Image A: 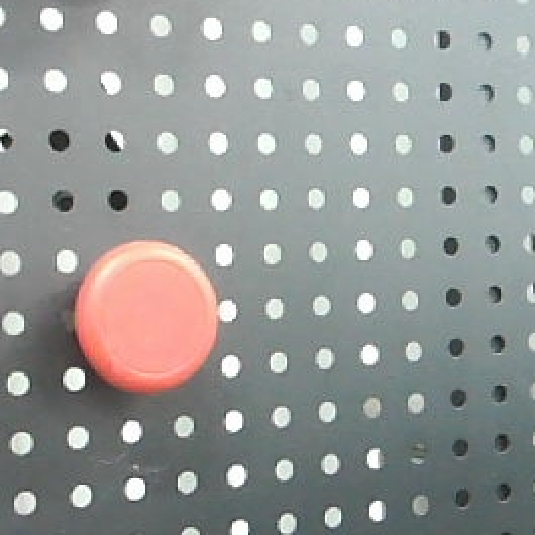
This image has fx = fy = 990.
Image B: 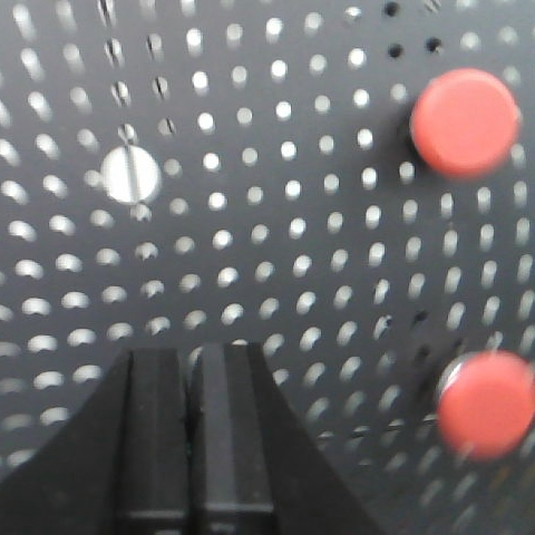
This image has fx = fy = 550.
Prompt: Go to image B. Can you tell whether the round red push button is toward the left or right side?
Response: Right.

